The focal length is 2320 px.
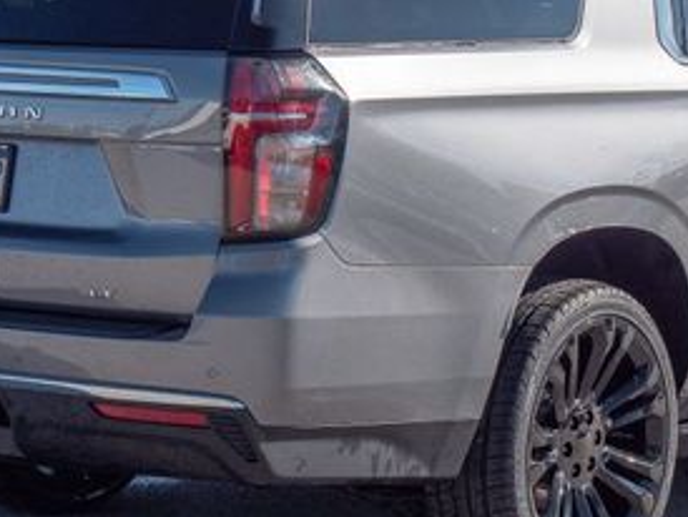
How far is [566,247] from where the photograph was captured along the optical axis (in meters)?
5.82

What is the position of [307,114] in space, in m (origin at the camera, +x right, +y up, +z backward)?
(-0.08, 0.31, -5.05)

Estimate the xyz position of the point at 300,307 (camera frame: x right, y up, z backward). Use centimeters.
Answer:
(-9, -11, -503)

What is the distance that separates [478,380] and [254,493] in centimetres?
179

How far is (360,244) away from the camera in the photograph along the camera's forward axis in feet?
16.8

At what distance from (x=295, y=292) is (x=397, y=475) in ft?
1.74

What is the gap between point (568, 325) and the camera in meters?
5.58

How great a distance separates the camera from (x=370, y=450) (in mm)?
5216

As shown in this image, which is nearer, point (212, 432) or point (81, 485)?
point (212, 432)

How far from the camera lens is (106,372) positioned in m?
5.12

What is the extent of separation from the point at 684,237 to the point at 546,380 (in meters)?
0.64

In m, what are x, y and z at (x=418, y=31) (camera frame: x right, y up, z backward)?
(0.17, 0.53, -5.40)

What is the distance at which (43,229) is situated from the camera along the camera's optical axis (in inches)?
208

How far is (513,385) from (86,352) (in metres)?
1.03

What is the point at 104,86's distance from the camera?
517 cm

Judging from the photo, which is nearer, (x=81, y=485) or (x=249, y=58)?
(x=249, y=58)

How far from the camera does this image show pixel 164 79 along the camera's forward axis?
16.8 ft

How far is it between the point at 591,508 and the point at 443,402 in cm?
73

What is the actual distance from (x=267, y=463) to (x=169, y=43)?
95cm

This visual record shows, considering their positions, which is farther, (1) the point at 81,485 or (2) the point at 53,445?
(1) the point at 81,485

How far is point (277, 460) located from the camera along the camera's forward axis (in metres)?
5.11
